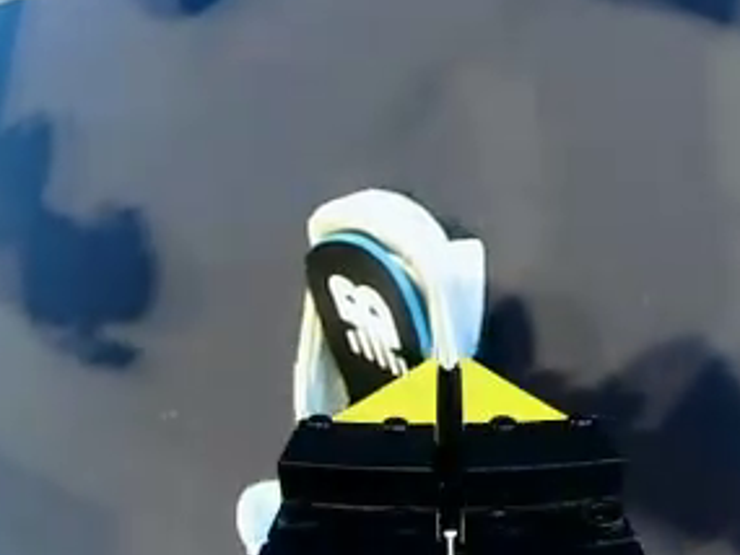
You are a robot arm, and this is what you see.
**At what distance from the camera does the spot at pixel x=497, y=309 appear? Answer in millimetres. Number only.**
333

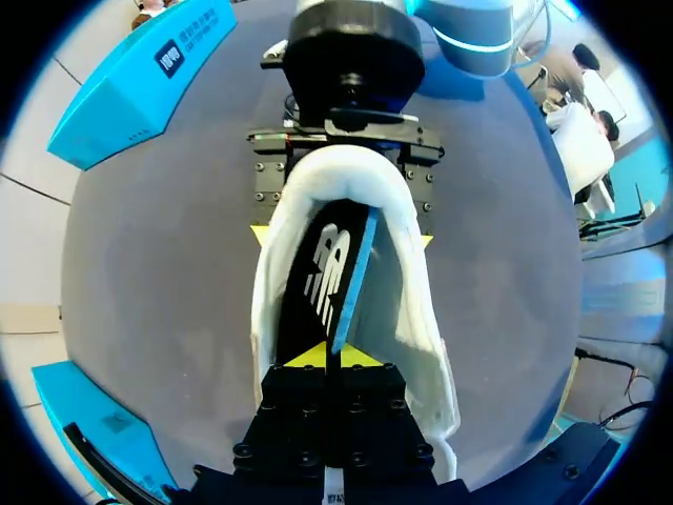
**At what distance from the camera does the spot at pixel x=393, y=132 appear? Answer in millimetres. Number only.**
118

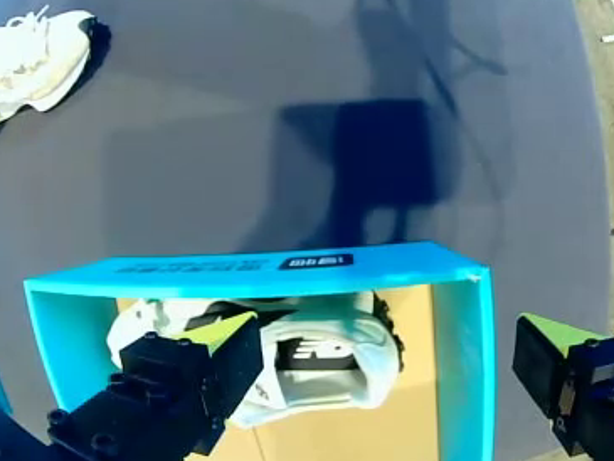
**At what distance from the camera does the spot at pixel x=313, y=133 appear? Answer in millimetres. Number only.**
342

